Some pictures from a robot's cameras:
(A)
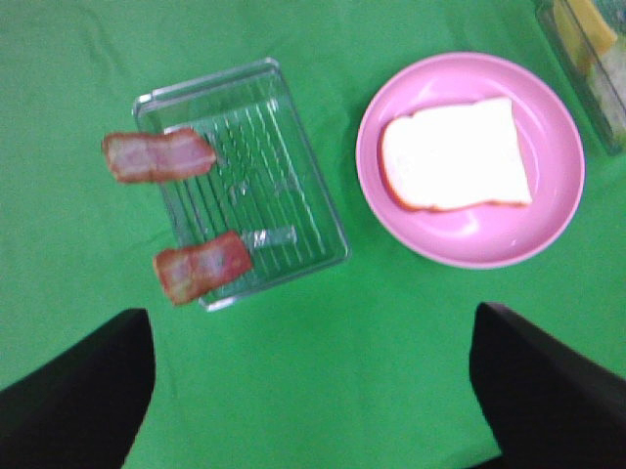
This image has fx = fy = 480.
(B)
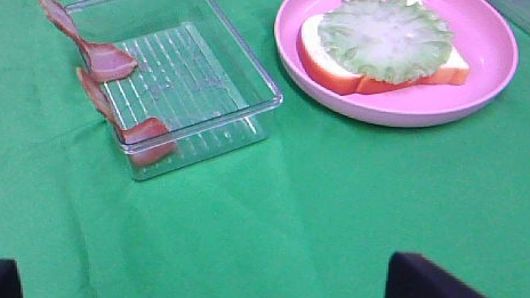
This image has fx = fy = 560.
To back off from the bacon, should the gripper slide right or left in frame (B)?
right
